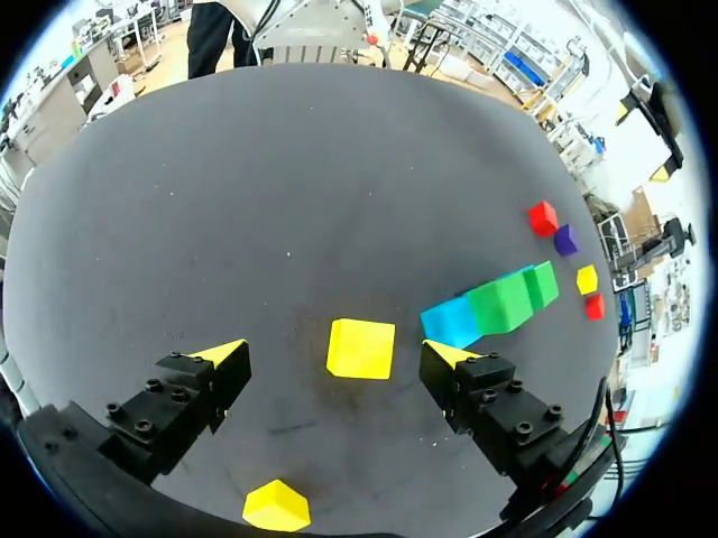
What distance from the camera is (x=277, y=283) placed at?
0.145 meters

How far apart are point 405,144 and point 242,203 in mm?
162

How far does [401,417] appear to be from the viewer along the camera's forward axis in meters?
0.132

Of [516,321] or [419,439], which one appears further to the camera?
[419,439]

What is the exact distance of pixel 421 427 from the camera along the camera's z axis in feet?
0.431

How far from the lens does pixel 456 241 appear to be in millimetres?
184

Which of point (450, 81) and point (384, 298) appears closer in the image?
point (384, 298)

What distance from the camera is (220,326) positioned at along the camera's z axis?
12.9cm

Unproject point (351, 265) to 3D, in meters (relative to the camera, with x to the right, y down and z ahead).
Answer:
(0.005, 0.003, 0.159)

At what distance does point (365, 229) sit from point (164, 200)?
161 millimetres

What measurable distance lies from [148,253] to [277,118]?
0.536ft

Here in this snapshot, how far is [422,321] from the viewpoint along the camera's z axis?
6.15 inches

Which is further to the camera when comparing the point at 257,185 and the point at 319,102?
the point at 319,102

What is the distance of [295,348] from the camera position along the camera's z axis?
0.135m

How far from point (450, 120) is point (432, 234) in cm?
18.8

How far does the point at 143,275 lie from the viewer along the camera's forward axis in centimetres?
12.4

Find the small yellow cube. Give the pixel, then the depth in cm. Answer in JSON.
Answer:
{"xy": [360, 349], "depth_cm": 11.4}

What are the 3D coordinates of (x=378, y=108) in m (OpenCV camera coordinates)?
(0.039, -0.170, 0.221)
